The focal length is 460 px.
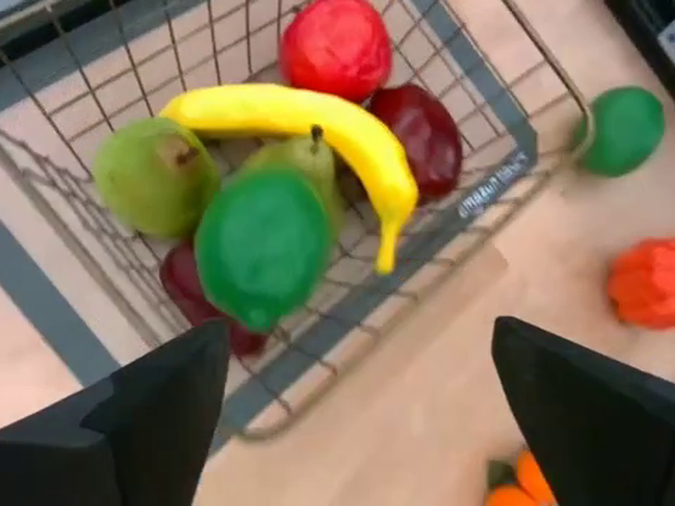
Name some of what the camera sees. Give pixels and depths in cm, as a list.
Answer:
- banana (348, 130): 27.6 cm
- pear (153, 177): 25.0 cm
- dark red fruit (423, 134): 31.2 cm
- red apple (336, 45): 29.7 cm

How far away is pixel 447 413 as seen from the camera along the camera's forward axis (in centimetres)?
36.2

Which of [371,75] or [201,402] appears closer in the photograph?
[201,402]

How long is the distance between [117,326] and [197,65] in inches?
7.87

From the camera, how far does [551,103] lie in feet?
1.374

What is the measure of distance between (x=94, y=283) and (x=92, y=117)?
0.384ft

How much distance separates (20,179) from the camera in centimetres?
18.7

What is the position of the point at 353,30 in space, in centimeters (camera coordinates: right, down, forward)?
(1.0, -14.6, 29.9)

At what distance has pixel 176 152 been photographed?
0.239 metres

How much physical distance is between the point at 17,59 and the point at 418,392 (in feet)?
1.232

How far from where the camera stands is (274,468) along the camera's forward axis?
316mm

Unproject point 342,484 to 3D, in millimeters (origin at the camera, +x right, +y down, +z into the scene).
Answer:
(3, 168, 329)

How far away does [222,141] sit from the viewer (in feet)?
1.103

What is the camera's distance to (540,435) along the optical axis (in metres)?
0.088

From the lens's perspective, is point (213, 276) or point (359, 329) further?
point (359, 329)

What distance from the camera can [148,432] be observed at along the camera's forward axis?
0.066 m

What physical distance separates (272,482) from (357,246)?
182 mm

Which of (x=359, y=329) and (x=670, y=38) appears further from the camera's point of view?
(x=670, y=38)
